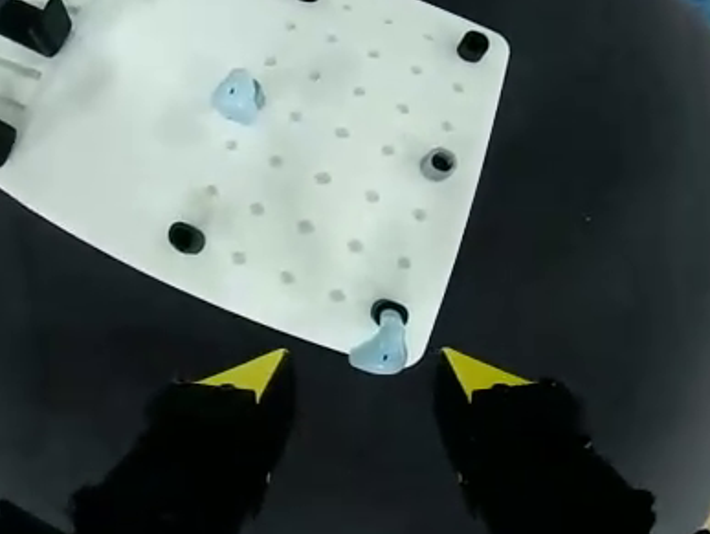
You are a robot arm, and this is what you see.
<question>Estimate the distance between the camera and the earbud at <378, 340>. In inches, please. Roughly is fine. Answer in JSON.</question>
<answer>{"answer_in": 5}</answer>
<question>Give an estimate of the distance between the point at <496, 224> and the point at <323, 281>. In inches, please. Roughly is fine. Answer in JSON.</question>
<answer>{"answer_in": 3}</answer>
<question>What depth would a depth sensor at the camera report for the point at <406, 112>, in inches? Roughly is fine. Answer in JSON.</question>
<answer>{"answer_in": 6}</answer>
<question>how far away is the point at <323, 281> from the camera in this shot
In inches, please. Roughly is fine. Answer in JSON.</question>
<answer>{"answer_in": 6}</answer>
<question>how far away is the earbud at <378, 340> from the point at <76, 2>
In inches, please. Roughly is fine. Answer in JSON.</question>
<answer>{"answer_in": 9}</answer>
